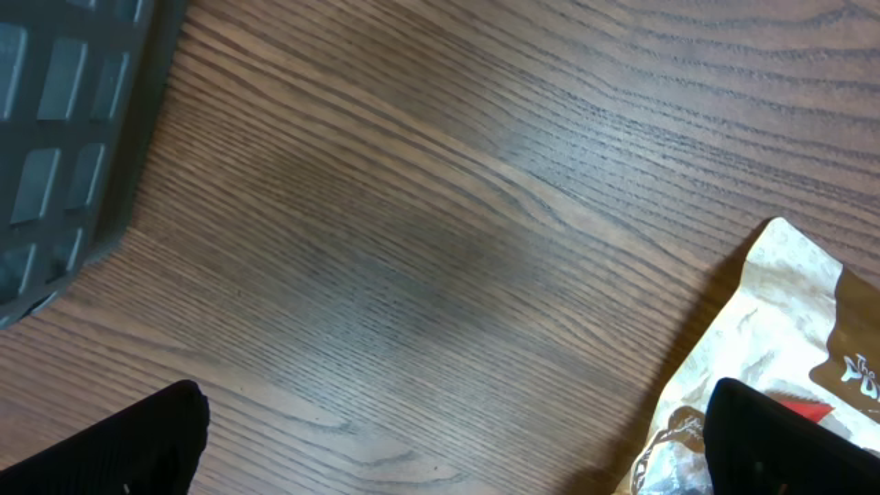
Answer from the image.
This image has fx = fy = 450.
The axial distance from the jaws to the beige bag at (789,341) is 8.3 cm.
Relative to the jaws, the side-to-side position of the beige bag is 15.0 cm to the right.
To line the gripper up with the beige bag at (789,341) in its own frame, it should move 15.0 cm to the right and 4.7 cm down.
